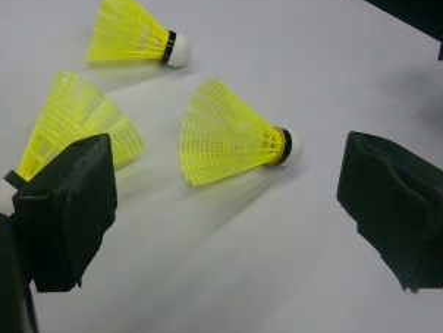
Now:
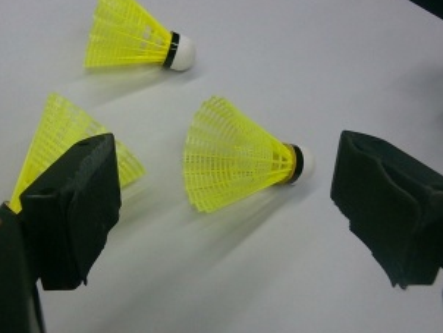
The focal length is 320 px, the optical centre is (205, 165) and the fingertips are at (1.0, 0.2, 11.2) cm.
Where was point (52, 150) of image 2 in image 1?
[59, 119]
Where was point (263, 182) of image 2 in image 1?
[254, 159]
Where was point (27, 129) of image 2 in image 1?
[32, 114]
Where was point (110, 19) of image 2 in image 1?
[113, 15]
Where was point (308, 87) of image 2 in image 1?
[297, 84]
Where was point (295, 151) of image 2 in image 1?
[284, 134]
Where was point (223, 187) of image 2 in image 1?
[217, 164]
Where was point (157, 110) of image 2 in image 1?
[155, 101]
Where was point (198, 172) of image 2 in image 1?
[193, 154]
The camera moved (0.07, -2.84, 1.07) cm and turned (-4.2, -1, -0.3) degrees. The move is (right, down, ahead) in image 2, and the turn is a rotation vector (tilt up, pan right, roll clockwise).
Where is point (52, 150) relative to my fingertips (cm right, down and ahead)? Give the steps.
Match in image 1: (59, 119)
Lens distortion: small
Without the rotation = (59, 119) rotated by (4.2, 1, 0.3) degrees = (64, 94)
Shift in y = 94 - 150 = -56 px
Pixels from centre = 94 - 165 = -71 px
Depth = (focal length * move down - pixels from centre * move ahead) / shift = (320 * (-2.84) - (-71) * 1.07) / (-56) = (-908.8 - (-75.97)) / (-56) = -832.83 / (-56) = 14.9 cm
Right of the camera = (x - centre x) * depth / focal length = (52 - 205) * 14.9 / 320 = -7.1 cm
Down from the camera = (y - centre y) * depth / focal length = (150 - 165) * 14.9 / 320 = -0.7 cm
From the fingertips = (right, down, depth) - fingertips = (-7.1, -0.7, 14.9) - (1.0, 0.2, 11.2) = (-8.1, -0.9, 3.7) cm
Would the fingertips close on that exact spot? no
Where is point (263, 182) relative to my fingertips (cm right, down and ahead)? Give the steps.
Match in image 1: (254, 159)
Lens distortion: small
Without the rotation = (254, 159) rotated by (4.2, 1, 0.3) degrees = (260, 136)
Shift in y = 136 - 182 = -46 px
Pixels from centre = 136 - 165 = -29 px
Depth = (focal length * move down - pixels from centre * move ahead) / shift = (320 * (-2.84) - (-29) * 1.07) / (-46) = (-908.8 - (-31.03)) / (-46) = -877.77 / (-46) = 19.1 cm
Right of the camera = (x - centre x) * depth / focal length = (263 - 205) * 19.1 / 320 = 3.5 cm
Down from the camera = (y - centre y) * depth / focal length = (182 - 165) * 19.1 / 320 = 1.0 cm
From the fingertips = (right, down, depth) - fingertips = (3.5, 1.0, 19.1) - (1.0, 0.2, 11.2) = (2.5, 0.8, 7.9) cm
Would the fingertips close on that exact spot? no
